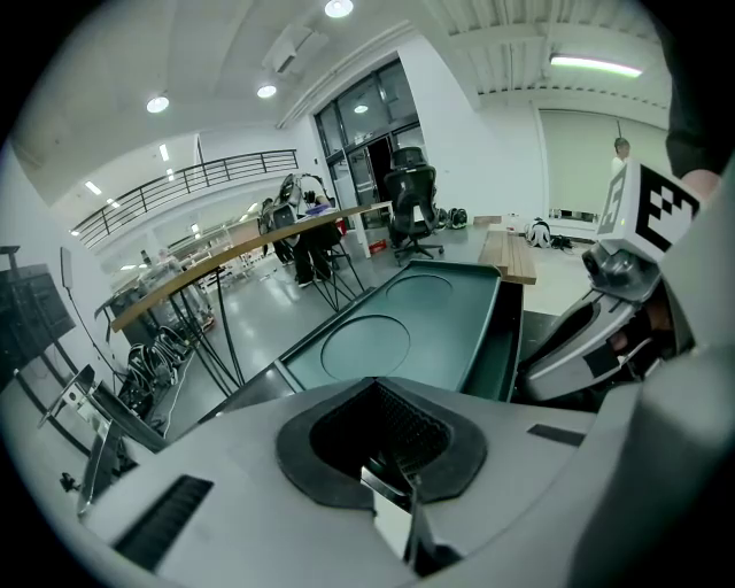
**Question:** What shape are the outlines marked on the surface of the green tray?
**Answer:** They are round, like circles.

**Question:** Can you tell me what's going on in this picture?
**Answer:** A fisheye view from a gripper shows a green tray with a second gripper bearing a black-and-white marker beside it, in a bright white-walled room with a long wooden table, an office chair and people in the background.

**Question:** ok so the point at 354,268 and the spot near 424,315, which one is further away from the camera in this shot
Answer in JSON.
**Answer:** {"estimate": "point at 354,268"}

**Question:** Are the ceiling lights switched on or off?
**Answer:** The ceiling lights are switched on.

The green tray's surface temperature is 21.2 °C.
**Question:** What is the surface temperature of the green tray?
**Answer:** The green tray's surface temperature is 21.2 °C.

